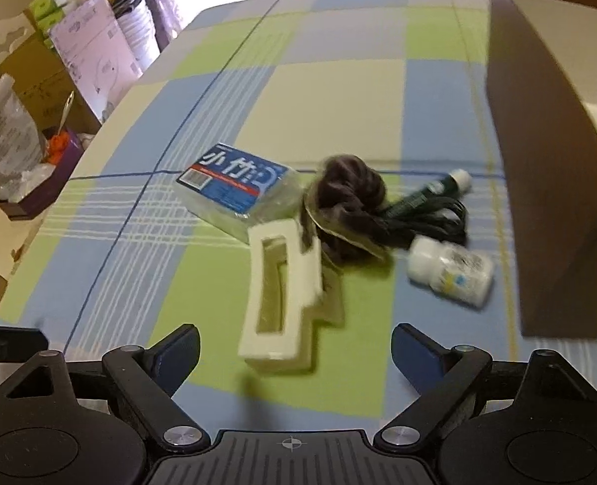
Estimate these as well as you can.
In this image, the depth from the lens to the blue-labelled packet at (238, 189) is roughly 24.4 cm.
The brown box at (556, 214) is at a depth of 13.5 cm.
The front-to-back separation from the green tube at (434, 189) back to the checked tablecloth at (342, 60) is 13.8 cm.
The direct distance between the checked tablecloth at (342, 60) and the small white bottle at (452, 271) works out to 28.8 cm.
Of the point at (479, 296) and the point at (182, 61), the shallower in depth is the point at (479, 296).
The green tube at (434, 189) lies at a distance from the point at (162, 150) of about 25.3 cm.
